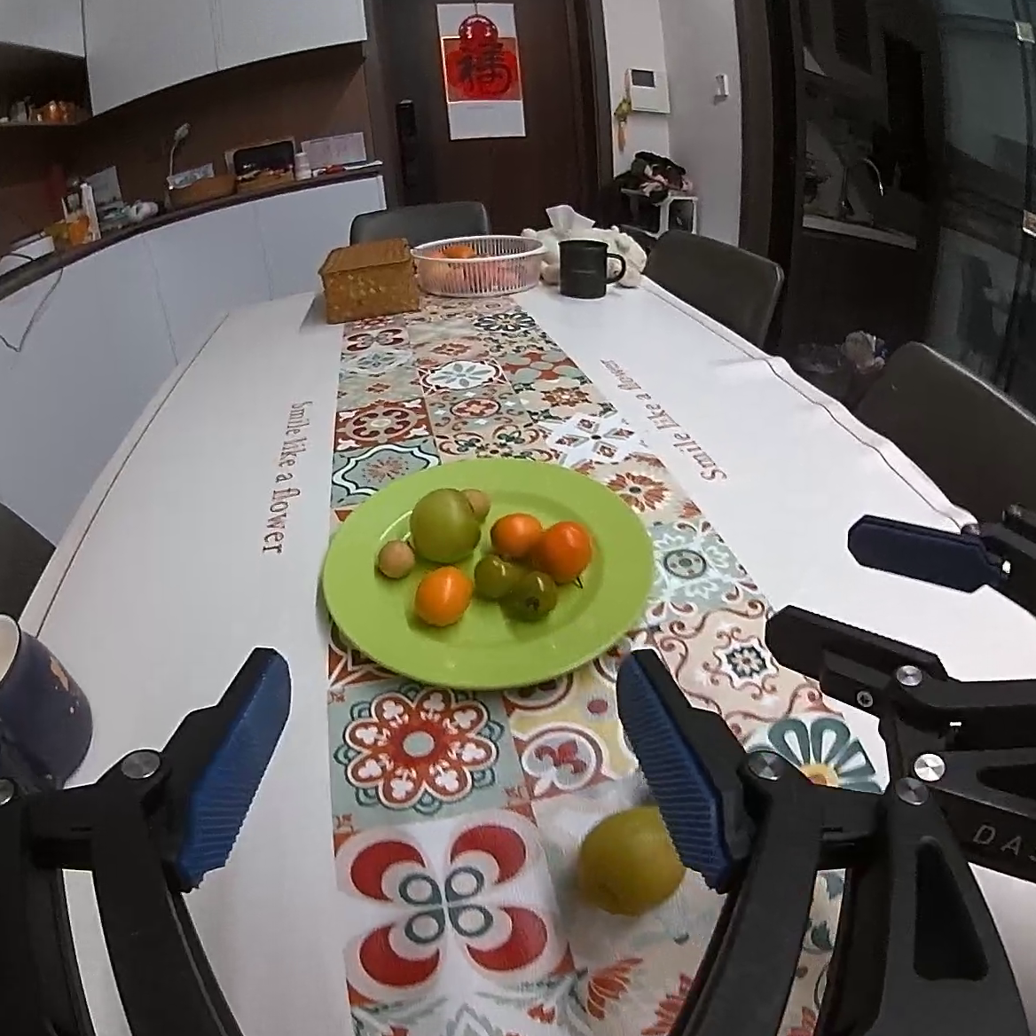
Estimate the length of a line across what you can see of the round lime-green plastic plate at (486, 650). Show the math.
Real size ≈ 21.6 cm
Opposite edges: (322, 573), (653, 573)
Apparent size = 653 − 322 = 331 px
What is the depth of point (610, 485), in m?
0.44
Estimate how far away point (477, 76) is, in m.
1.76
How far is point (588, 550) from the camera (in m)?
0.34
